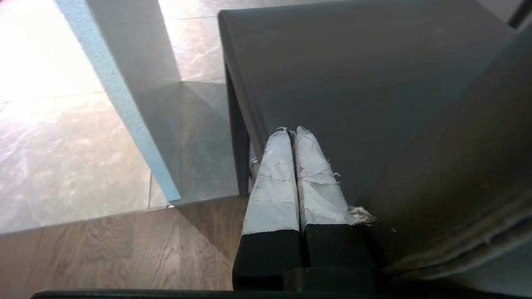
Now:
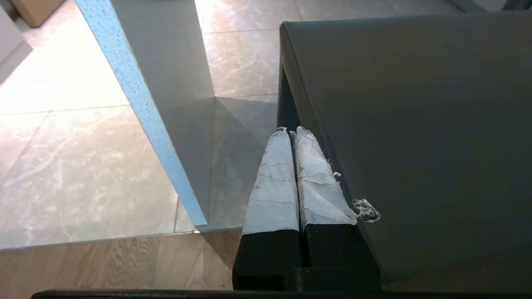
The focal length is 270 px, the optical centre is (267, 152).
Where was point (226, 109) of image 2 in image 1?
[193, 92]
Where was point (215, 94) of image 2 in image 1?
[182, 78]
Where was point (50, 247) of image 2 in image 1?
[21, 233]
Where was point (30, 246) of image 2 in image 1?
[0, 234]
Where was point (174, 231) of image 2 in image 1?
[149, 208]
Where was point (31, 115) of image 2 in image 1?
out of view
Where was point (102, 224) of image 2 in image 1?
[74, 207]
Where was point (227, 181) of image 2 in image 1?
[198, 158]
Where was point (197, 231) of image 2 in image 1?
[171, 205]
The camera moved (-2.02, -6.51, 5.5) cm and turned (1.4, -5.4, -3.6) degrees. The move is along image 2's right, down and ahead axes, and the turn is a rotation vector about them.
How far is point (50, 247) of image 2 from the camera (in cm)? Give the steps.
In image 1: (21, 233)
Lens distortion: too large to triangulate
Estimated depth ≈ 77.8 cm
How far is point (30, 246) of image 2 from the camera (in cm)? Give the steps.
In image 1: (0, 234)
Lens distortion: too large to triangulate
Estimated depth ≈ 78.0 cm
